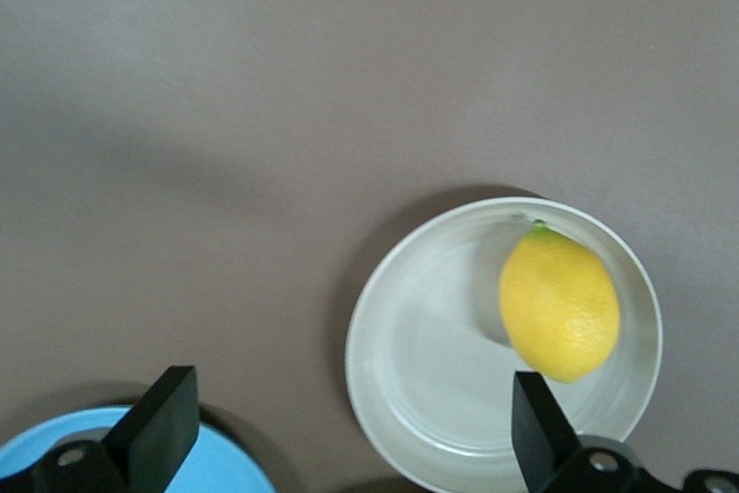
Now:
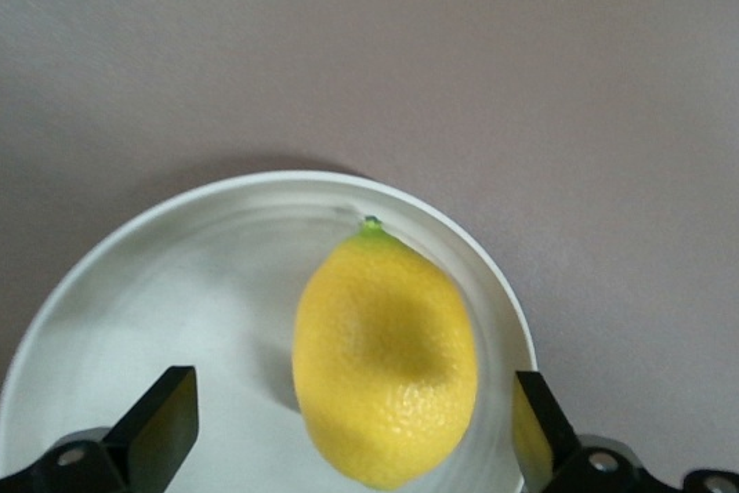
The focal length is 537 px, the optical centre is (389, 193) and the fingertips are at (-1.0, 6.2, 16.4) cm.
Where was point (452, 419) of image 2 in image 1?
[606, 337]
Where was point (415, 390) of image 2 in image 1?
[582, 321]
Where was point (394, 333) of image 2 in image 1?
[566, 290]
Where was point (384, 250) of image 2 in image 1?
[552, 241]
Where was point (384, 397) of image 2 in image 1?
[565, 326]
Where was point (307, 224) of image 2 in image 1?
[495, 227]
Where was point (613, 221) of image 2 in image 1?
[706, 198]
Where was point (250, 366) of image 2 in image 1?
[470, 316]
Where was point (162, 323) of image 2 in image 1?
[417, 295]
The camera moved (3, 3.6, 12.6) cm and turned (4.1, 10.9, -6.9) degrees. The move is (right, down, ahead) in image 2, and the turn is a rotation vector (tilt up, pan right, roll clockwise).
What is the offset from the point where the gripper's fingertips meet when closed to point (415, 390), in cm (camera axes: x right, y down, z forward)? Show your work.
Match in image 1: (582, 321)
Lens distortion: too large to triangulate
Depth by eye ~ 16.2 cm
Right of the camera = (x - centre x) * depth / focal length = (415 - 389) * 16.2 / 537 = 0.8 cm
Down from the camera = (y - centre y) * depth / focal length = (390 - 193) * 16.2 / 537 = 5.9 cm
Offset = (right, down, depth) - fingertips = (0.8, 5.9, 16.2) - (-1.0, 6.2, 16.4) = (1.8, -0.3, -0.2) cm
Would the fingertips close on that exact spot? yes
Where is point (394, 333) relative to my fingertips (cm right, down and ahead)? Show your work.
Match in image 1: (566, 290)
Lens distortion: small
Corrected for the turn = (566, 290) rotated by (-4.1, -10.9, 6.9) degrees = (446, 340)
Parallax in x = 446 - 394 = 52 px
Pixels from centre = 446 - 389 = 57 px
Depth = (focal length * move right - pixels from centre * move ahead) / parallax = (537 * 3 - 57 * 12.6) / 52 = (1611 - 718.2) / 52 = 892.8 / 52 = 17.2 cm
Right of the camera = (x - centre x) * depth / focal length = (394 - 389) * 17.2 / 537 = 0.2 cm
Down from the camera = (y - centre y) * depth / focal length = (333 - 193) * 17.2 / 537 = 4.5 cm
Offset = (right, down, depth) - fingertips = (0.2, 4.5, 17.2) - (-1.0, 6.2, 16.4) = (1.2, -1.7, 0.8) cm
Would the fingertips close on that exact spot? maybe
